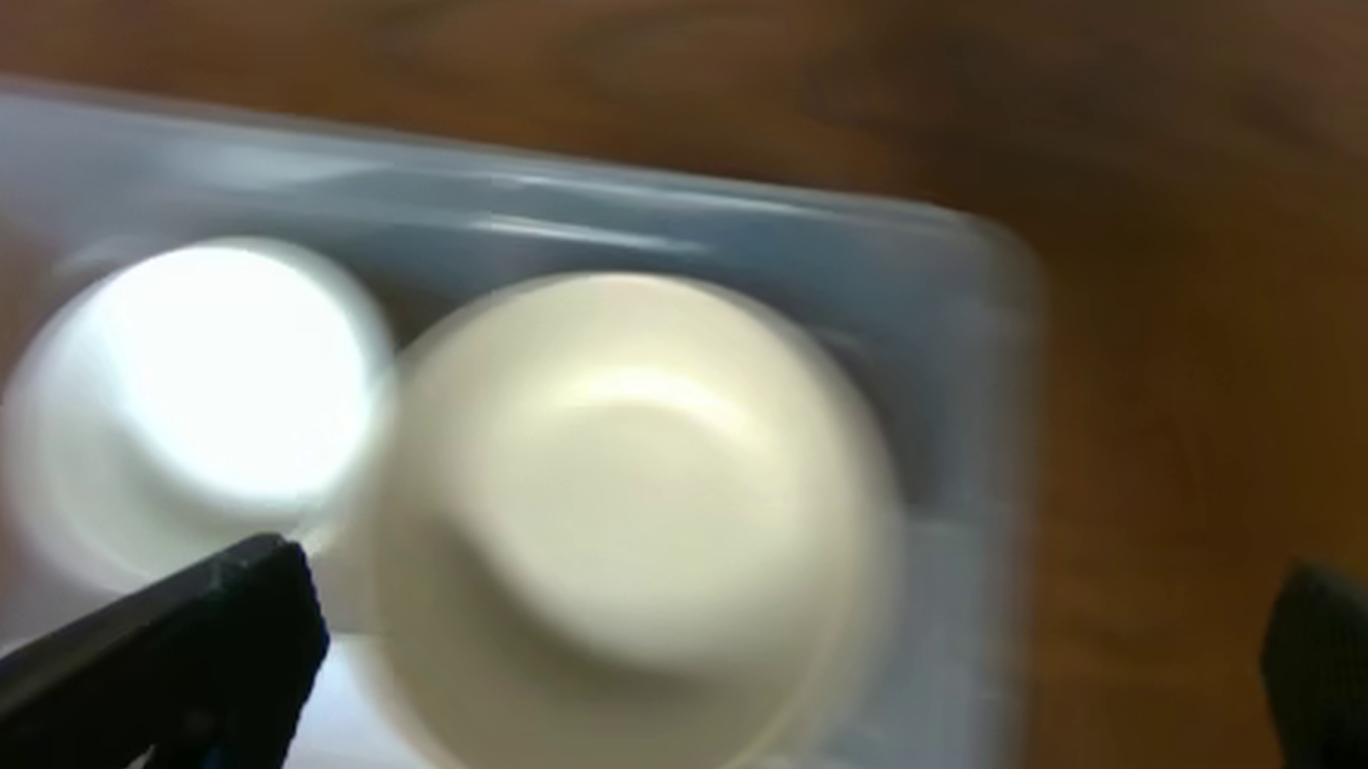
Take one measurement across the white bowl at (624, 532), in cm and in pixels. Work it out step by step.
Physical size: about 17.1 cm
Edges: (361, 546), (893, 546)
Size in pixels = 893 - 361 = 532 px
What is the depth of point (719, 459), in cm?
37.6
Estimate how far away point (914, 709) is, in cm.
38.3
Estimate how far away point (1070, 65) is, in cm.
47.6
